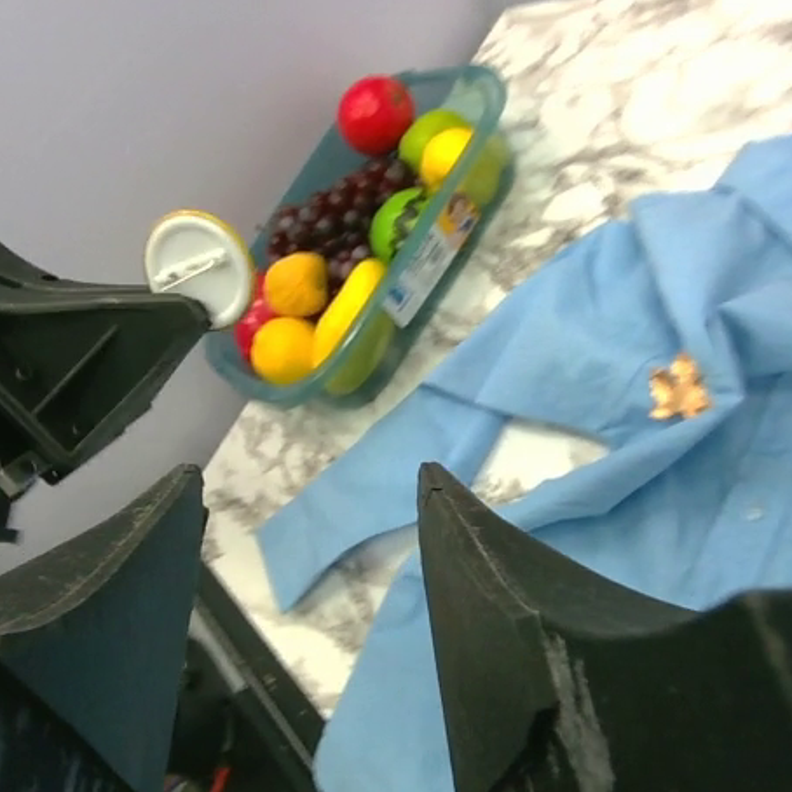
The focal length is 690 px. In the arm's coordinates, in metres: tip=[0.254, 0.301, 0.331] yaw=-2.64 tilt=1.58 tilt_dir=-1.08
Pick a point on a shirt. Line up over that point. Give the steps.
Shirt: at (756, 274)
Spot straight below the gripper: (733, 747)
Error right in the image ≈ 0.111 m
Error up in the image ≈ 0.225 m
Image right, in the arm's axes = (cos(yaw), sin(yaw)) = (cos(-2.64), sin(-2.64)) = (-0.877, -0.481)
Image up, in the arm's axes = (-sin(yaw), cos(yaw)) = (0.481, -0.877)
Move = error right * image right + error up * image up = 0.111 * (-0.877, -0.481) + 0.225 * (0.481, -0.877) = (0.011, -0.251) m
New position = tip + move = (0.254, 0.301) + (0.011, -0.251) = (0.265, 0.050) m
Distance to move = sqrt(0.011^2 + (-0.251)^2) = 0.251 m
Lined up before the move (within 0.02 m)? 0.251 >= 0.02, so no
